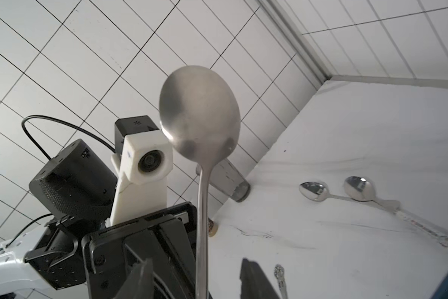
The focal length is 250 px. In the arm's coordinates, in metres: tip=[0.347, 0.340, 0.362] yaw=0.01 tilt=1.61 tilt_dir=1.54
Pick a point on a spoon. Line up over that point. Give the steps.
Spoon: pixel (358, 186)
Spot straight below the gripper: below the picture
Offset right in the picture ≈ 0.082 m
Offset up in the picture ≈ 0.299 m
Picture right, in the arm's axes = (cos(yaw), sin(yaw)) = (cos(0.01), sin(0.01)) = (1.000, 0.010)
Picture up, in the arm's axes = (-sin(yaw), cos(yaw)) = (-0.010, 1.000)
Move = offset right * picture right + offset up * picture up = 0.082 * (1.000, 0.010) + 0.299 * (-0.010, 1.000) = (0.079, 0.300) m
New position = tip + move = (0.347, 0.340) + (0.079, 0.300) = (0.426, 0.640) m
Distance to move = sqrt(0.079^2 + 0.300^2) = 0.310 m
Lined up before moving (within 0.02 m)? 0.310 >= 0.02, so no
